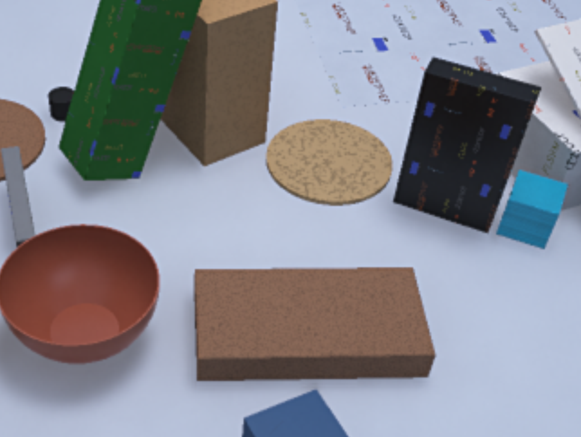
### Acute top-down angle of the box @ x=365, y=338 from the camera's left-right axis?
6 degrees.

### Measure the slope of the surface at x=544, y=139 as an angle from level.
89 degrees.

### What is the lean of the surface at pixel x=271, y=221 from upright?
90 degrees.

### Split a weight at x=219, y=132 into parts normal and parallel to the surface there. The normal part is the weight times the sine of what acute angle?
0 degrees.

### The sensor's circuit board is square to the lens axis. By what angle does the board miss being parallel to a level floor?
47 degrees.

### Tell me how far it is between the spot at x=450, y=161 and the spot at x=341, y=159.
0.097 meters.

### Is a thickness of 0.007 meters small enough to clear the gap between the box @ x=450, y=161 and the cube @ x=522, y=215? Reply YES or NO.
NO.

